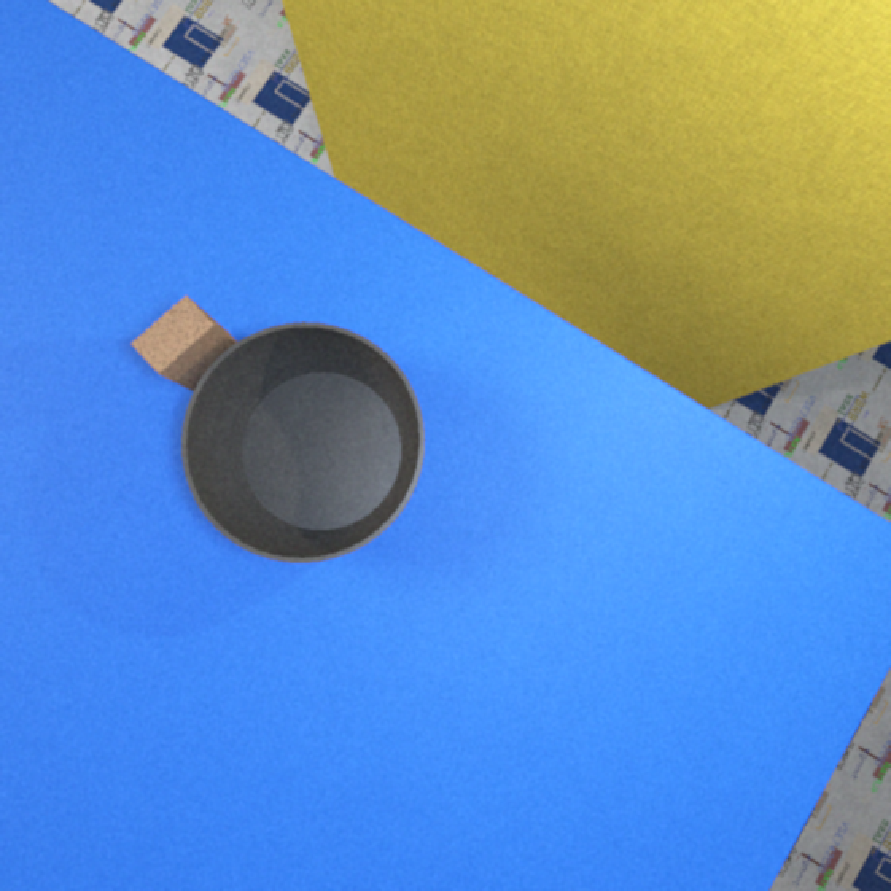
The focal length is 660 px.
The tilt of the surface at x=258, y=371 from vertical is 17 degrees.
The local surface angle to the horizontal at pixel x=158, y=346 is 0 degrees.
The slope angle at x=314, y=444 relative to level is 0 degrees.
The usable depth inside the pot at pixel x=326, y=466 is 7.6 cm.
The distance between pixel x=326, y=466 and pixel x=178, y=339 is 15.1 cm.
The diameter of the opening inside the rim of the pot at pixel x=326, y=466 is 16.4 cm.
